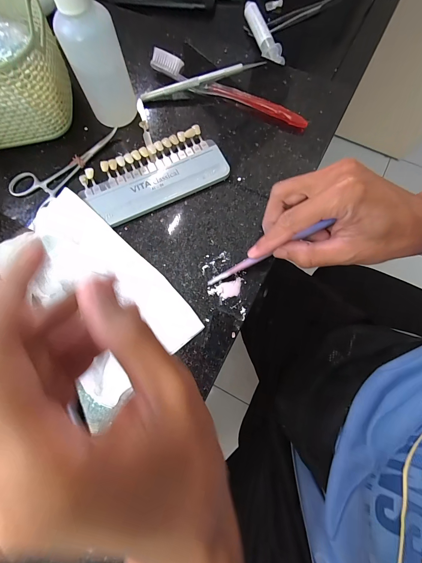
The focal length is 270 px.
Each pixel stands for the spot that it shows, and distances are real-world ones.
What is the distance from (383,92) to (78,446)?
1323 mm

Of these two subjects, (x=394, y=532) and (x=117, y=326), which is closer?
(x=117, y=326)

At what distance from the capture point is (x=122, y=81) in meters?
0.254

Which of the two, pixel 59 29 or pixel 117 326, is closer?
pixel 117 326

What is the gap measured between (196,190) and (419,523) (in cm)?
31.6

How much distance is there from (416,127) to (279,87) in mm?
1159

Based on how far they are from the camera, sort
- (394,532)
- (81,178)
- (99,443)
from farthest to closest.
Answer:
(81,178) > (394,532) > (99,443)

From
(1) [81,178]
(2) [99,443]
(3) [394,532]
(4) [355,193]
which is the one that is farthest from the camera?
(1) [81,178]

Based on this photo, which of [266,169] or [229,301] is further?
[266,169]

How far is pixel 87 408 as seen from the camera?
0.091 m

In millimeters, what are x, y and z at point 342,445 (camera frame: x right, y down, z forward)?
(148, 185, 299)

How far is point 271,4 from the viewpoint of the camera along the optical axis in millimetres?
371

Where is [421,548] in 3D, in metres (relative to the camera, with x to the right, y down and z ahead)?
(0.142, 0.180, 0.179)

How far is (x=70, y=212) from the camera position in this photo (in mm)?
256

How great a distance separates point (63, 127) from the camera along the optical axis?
278 millimetres

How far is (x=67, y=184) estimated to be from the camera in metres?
0.273

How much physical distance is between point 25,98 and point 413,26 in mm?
1072

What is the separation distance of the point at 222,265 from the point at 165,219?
0.074m

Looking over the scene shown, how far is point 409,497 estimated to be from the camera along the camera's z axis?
0.663ft

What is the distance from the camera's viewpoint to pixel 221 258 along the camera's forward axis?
9.82 inches

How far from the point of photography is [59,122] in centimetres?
27.1

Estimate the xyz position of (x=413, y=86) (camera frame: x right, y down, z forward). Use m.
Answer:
(0.720, -0.695, 0.948)

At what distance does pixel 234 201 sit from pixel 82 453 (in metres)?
0.237
